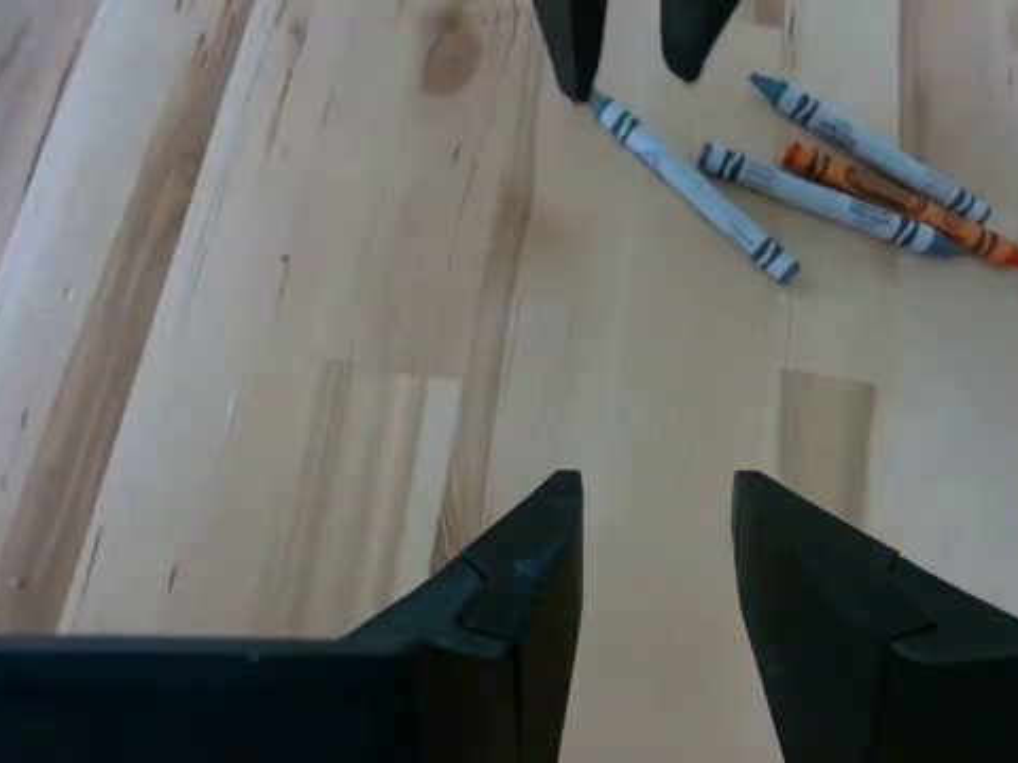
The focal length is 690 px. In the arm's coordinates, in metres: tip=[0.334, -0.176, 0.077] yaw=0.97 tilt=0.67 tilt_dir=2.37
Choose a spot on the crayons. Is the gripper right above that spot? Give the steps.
Crayons: at (832, 172)
Where the gripper would land: (599, 549)
Offset right in the image: about 0.076 m
Offset up in the image: about 0.120 m
Image right, in the arm's axes = (cos(yaw), sin(yaw)) = (cos(0.97), sin(0.97)) = (0.565, 0.825)
Image up, in the arm's axes = (-sin(yaw), cos(yaw)) = (-0.825, 0.565)
Move = offset right * image right + offset up * image up = 0.076 * (0.565, 0.825) + 0.120 * (-0.825, 0.565) = (-0.056, 0.130) m
Goal = tip + move = (0.334, -0.176) + (-0.056, 0.130) = (0.278, -0.046) m
Distance to move = sqrt((-0.056)^2 + 0.130^2) = 0.142 m
Lined up (within 0.02 m)? 0.142 >= 0.02, so no
